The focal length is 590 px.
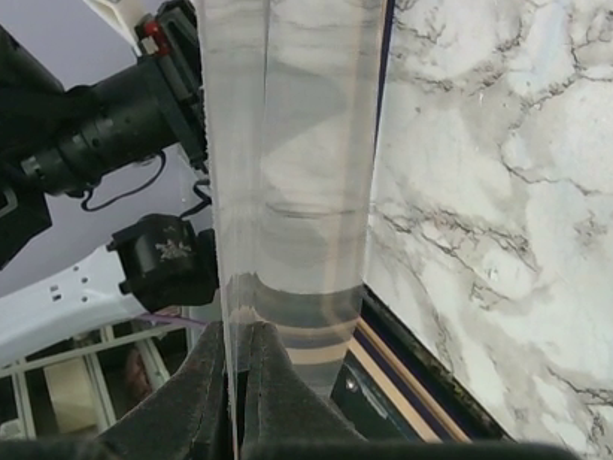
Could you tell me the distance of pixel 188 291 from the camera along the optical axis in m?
0.548

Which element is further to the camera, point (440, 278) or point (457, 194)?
point (440, 278)

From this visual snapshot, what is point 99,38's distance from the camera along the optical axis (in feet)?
2.322

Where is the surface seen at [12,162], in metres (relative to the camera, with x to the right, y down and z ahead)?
(-0.186, -0.043, 0.360)

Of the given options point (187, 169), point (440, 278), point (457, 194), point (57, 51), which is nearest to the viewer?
point (457, 194)

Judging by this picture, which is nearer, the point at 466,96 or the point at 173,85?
the point at 466,96

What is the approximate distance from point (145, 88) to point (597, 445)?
31.6 cm

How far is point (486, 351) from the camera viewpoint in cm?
34.6

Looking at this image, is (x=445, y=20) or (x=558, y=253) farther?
(x=445, y=20)

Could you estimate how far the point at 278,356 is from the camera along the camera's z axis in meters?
0.111

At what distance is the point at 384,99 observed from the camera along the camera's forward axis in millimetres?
381

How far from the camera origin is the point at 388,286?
16.78 inches

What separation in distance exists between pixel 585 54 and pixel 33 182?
321 mm

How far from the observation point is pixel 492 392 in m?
0.349

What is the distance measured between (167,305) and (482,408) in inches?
12.01

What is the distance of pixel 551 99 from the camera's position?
27.1 cm

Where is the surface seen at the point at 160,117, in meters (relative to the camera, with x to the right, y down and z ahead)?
(-0.091, -0.070, 0.363)

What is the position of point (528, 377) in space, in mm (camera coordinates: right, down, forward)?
(120, 79, 320)

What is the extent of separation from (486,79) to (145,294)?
1.161 ft

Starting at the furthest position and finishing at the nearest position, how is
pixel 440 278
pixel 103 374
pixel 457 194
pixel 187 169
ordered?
pixel 103 374 > pixel 187 169 > pixel 440 278 > pixel 457 194

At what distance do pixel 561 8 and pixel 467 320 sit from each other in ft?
0.584

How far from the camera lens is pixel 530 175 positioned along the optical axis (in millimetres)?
291

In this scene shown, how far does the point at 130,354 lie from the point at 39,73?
2980 mm
